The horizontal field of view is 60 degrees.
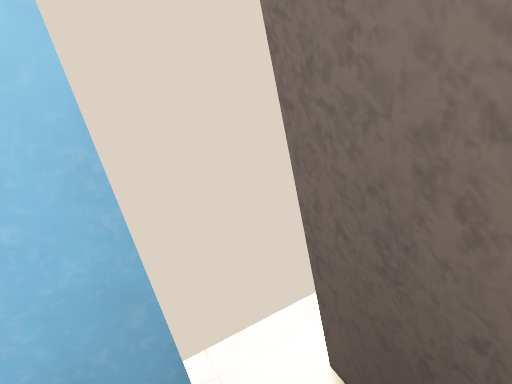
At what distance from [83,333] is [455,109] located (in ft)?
3.00

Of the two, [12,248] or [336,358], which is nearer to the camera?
[12,248]

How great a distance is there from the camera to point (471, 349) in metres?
0.79

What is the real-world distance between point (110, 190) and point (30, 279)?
25.1 centimetres

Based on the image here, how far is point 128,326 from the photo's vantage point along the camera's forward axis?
108.7 centimetres

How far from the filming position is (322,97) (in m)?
0.92

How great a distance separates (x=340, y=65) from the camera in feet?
2.69

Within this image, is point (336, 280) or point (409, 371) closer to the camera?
point (409, 371)

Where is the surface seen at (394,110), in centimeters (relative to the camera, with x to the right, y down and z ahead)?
(22.7, -13.4, 73.3)

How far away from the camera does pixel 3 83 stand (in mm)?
803

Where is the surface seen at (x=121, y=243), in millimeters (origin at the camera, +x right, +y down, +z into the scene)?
(-303, 116, 1006)

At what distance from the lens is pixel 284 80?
1.04m

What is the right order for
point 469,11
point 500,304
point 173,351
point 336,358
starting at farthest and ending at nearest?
point 336,358
point 173,351
point 500,304
point 469,11

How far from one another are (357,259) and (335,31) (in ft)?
1.72

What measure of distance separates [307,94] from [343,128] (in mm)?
132

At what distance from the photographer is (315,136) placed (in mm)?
1011

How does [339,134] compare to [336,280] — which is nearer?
[339,134]

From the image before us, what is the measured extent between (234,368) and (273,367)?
0.478 feet

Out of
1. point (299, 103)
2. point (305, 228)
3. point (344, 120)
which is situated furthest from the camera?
point (305, 228)

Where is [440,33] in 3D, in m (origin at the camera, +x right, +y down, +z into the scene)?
(0.244, -0.210, 0.591)

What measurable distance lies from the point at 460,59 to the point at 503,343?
451 mm

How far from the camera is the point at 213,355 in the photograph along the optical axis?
1.70 m

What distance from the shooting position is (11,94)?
81.4 cm
